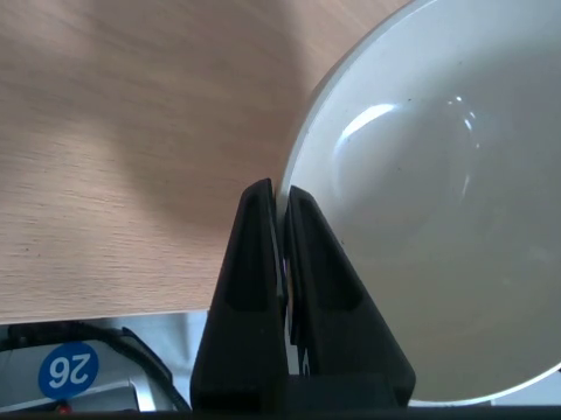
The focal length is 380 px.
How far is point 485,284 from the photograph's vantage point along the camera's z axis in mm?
167

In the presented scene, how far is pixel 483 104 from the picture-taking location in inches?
6.34

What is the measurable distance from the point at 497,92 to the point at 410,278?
3.28 inches

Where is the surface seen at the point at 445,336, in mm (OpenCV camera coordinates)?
(67, 52, 158)

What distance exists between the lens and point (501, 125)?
16.4 centimetres

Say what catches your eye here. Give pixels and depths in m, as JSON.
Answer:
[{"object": "bowl", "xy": [461, 222], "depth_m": 0.175}]

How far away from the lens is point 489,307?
6.40 inches

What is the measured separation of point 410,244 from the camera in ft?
0.57

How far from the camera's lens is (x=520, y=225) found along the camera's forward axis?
6.65 inches

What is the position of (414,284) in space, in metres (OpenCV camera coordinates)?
(0.058, 0.033, 0.170)

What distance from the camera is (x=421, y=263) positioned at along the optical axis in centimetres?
17.3

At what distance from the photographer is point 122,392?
65.7cm

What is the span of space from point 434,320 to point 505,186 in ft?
0.22

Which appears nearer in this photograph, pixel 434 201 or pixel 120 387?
pixel 434 201

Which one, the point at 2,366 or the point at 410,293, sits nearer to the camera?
the point at 410,293

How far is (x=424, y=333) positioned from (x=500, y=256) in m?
0.05
